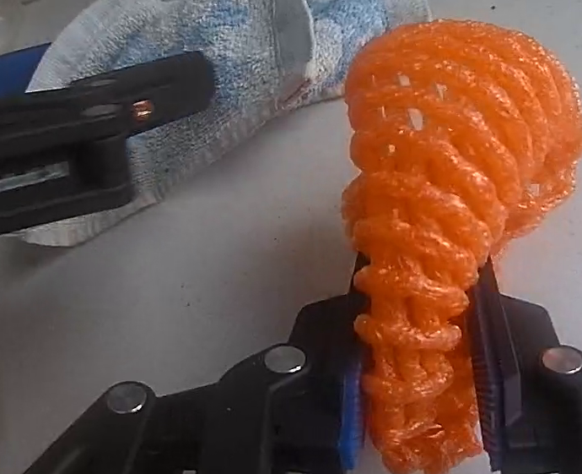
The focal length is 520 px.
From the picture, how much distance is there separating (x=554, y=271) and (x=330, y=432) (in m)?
0.091

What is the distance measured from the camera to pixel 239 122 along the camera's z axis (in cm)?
17.1

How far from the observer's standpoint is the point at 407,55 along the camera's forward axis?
10.0 cm

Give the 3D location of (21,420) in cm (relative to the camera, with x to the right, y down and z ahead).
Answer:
(-12.0, 8.3, 19.6)

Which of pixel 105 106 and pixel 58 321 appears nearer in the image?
pixel 105 106

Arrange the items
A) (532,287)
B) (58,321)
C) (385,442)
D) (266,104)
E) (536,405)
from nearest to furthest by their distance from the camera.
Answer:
(536,405) → (385,442) → (532,287) → (266,104) → (58,321)

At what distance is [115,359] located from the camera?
18.5 centimetres

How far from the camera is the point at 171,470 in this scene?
0.261 ft

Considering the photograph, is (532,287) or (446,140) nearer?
(446,140)

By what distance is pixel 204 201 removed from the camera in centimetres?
19.2

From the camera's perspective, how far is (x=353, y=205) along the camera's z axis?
0.327 feet

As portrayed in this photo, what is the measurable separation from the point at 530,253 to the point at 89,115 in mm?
121

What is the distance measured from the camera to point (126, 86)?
4.85 inches

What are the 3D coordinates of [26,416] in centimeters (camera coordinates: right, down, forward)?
(-11.7, 8.1, 19.5)

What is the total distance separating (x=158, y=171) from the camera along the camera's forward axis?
0.644 feet

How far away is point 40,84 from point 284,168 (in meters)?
0.107

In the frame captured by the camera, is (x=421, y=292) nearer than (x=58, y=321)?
Yes

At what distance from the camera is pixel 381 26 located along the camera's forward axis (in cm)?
17.3

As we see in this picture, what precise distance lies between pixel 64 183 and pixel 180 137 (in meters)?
0.085

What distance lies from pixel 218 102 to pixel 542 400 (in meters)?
0.137

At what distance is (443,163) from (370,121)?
0.018 meters

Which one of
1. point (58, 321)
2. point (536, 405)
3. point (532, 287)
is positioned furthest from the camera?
point (58, 321)

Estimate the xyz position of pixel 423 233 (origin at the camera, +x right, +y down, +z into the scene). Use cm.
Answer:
(2.3, 0.0, 9.0)
